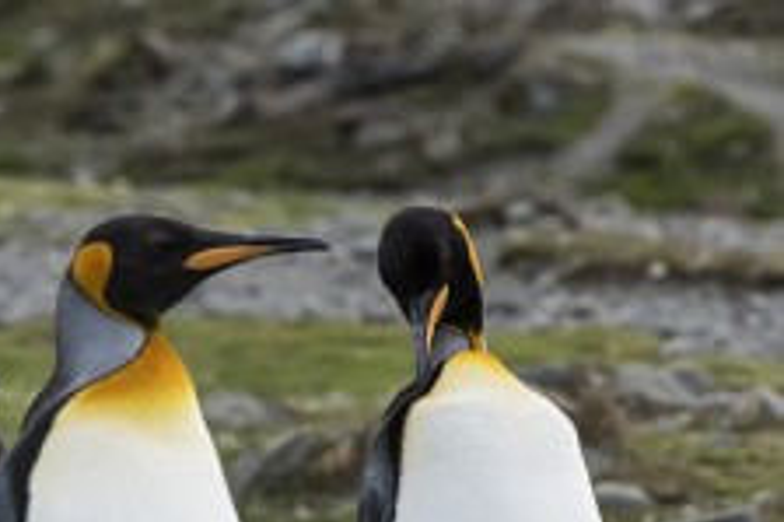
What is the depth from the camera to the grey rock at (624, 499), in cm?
2937.5
